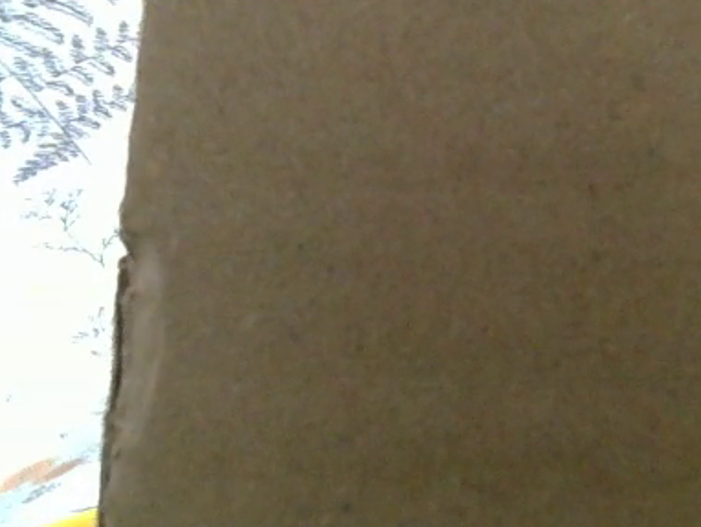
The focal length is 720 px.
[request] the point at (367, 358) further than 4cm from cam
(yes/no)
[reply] Yes
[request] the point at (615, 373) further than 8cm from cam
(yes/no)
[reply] No
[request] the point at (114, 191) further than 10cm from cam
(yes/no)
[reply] Yes
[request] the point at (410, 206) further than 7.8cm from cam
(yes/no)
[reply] No
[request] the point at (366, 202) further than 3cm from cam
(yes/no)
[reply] Yes
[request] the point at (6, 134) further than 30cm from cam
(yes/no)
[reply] No
